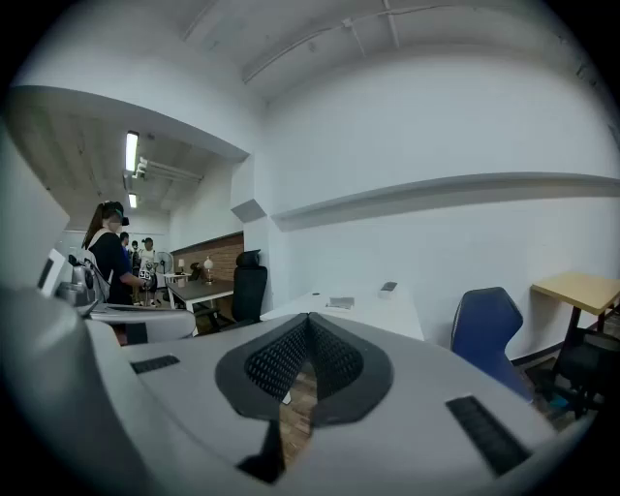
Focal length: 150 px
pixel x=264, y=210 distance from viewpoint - 46.0 inches
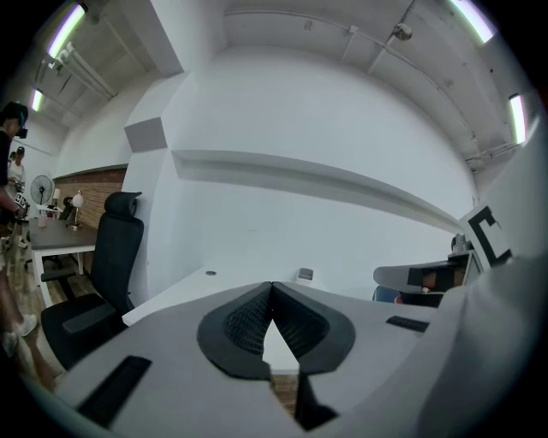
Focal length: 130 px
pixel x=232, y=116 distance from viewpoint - 23.0 inches
